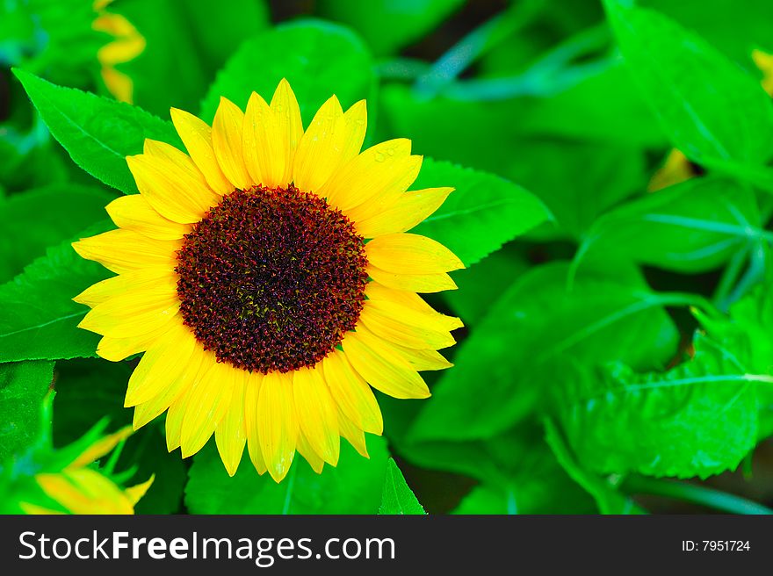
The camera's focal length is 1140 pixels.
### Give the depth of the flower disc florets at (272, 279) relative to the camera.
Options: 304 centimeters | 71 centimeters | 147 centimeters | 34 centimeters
34 centimeters

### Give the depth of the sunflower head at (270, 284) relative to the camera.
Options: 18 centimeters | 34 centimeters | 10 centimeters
34 centimeters

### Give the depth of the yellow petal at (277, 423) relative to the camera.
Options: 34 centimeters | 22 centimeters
34 centimeters

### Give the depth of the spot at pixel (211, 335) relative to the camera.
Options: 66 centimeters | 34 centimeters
34 centimeters

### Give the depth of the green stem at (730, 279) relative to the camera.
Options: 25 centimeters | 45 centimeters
45 centimeters

